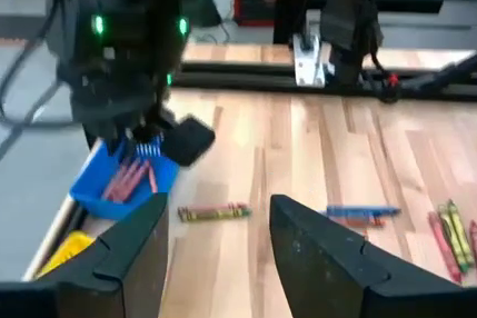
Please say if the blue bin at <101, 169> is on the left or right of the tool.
left
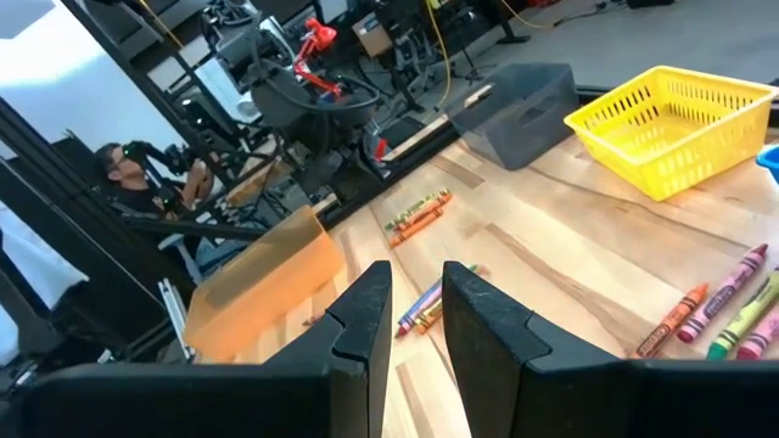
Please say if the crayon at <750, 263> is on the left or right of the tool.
right
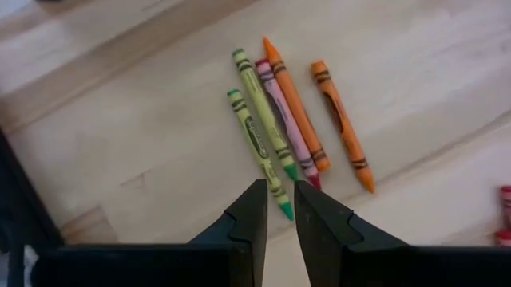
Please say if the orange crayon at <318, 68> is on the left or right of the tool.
right
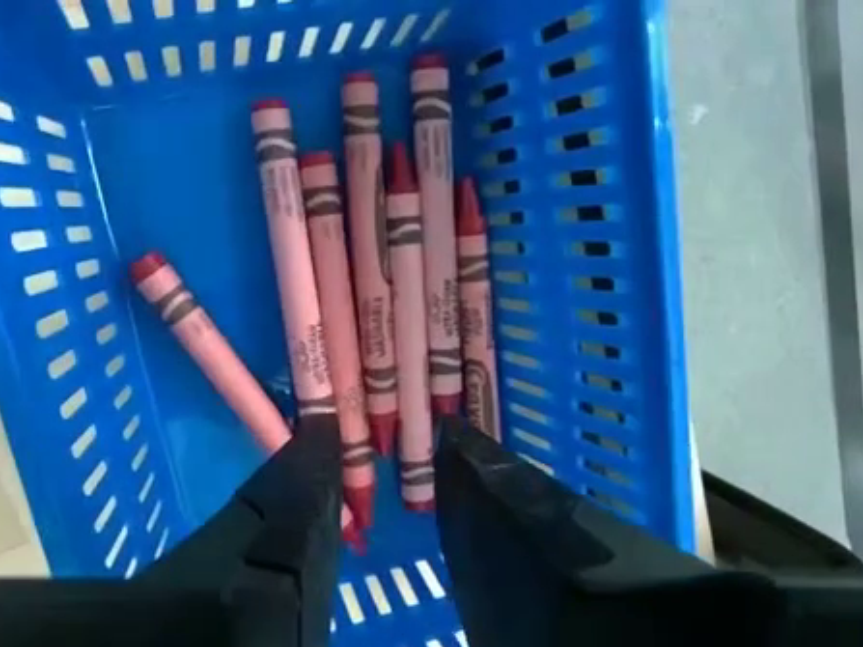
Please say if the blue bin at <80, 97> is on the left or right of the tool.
left
